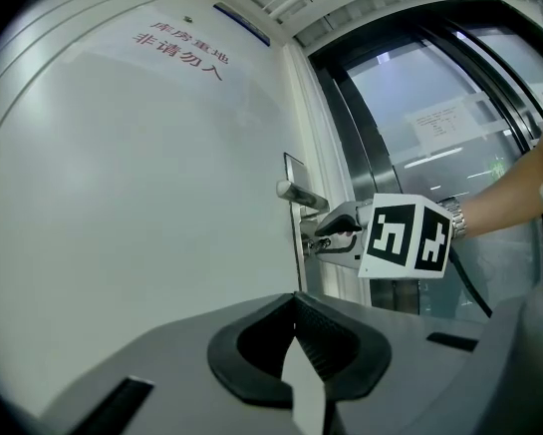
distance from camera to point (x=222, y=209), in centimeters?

18.3

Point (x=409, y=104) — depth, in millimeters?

458

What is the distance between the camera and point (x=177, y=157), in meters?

0.155

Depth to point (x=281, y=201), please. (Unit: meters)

0.265

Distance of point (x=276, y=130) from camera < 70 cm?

yes

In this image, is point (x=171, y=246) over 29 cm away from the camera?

no

